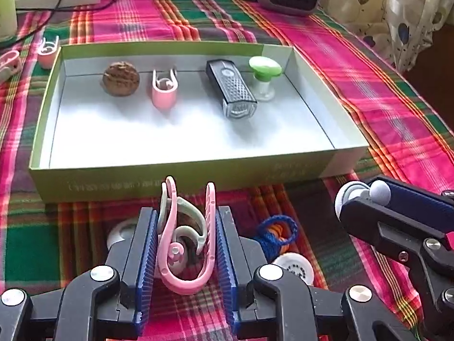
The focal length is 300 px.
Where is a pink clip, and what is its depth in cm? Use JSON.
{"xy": [184, 247], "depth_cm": 11.4}
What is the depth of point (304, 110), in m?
0.27
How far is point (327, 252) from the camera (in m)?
0.17
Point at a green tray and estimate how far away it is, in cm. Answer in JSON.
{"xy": [184, 172], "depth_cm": 17.4}
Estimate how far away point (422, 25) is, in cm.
67.4
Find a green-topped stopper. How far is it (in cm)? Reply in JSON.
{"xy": [264, 73], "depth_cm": 25.5}
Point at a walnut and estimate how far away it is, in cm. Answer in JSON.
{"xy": [120, 78], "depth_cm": 23.9}
